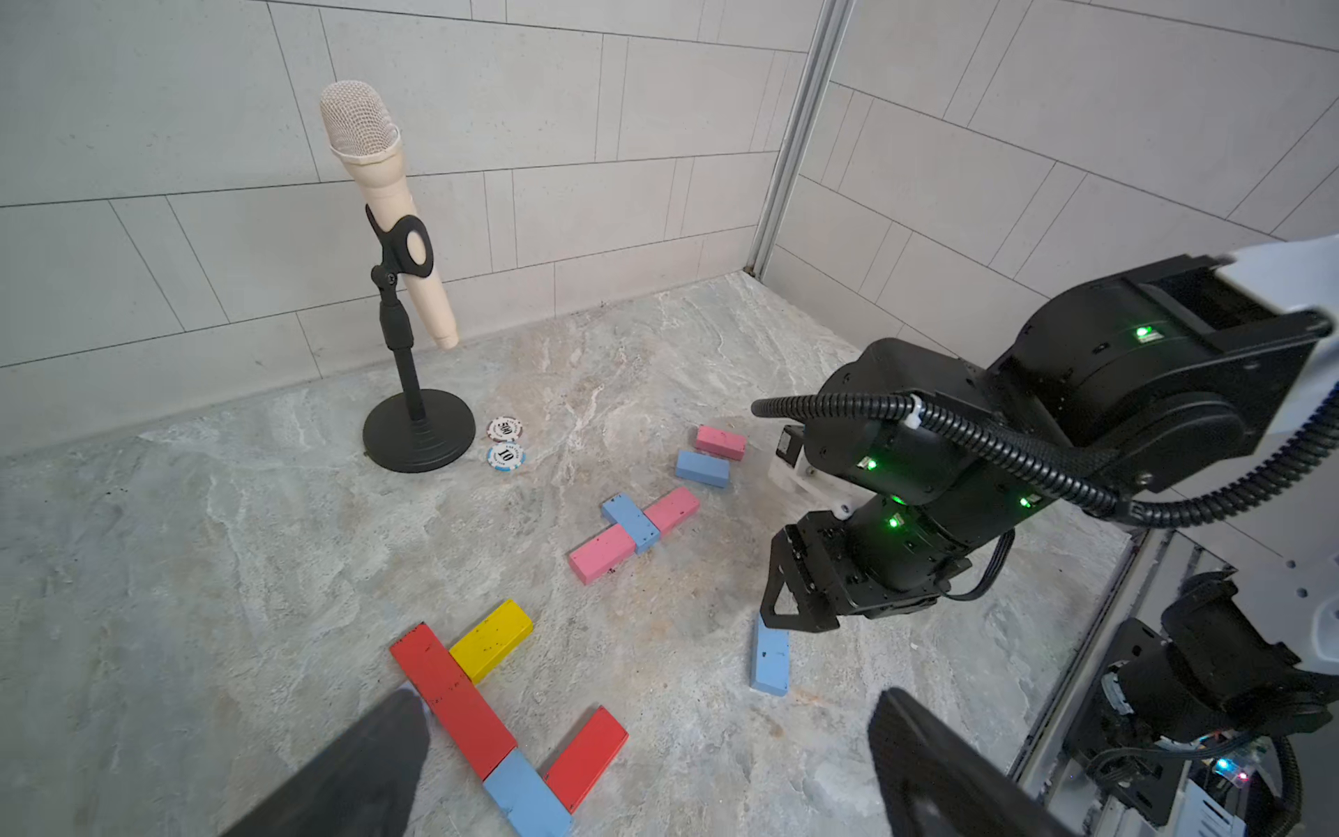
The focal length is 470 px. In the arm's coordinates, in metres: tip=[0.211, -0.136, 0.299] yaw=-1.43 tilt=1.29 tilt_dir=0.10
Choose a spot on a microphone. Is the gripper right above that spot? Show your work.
Microphone: pixel (390, 211)
Going straight down, the gripper lands: below the picture
Offset right in the picture: about -0.203 m
Offset up in the picture: about 0.362 m
Picture right, in the arm's axes = (cos(yaw), sin(yaw)) = (cos(-1.43), sin(-1.43)) = (0.140, -0.990)
Picture up, in the arm's axes = (-sin(yaw), cos(yaw)) = (0.990, 0.140)
Move = offset right * picture right + offset up * picture up = -0.203 * (0.140, -0.990) + 0.362 * (0.990, 0.140) = (0.330, 0.252) m
Target = tip + move = (0.211, -0.136) + (0.330, 0.252) = (0.541, 0.116) m
Length of the move = sqrt(0.330^2 + 0.252^2) = 0.415 m
Lined up (within 0.02 m)? 0.415 >= 0.02, so no
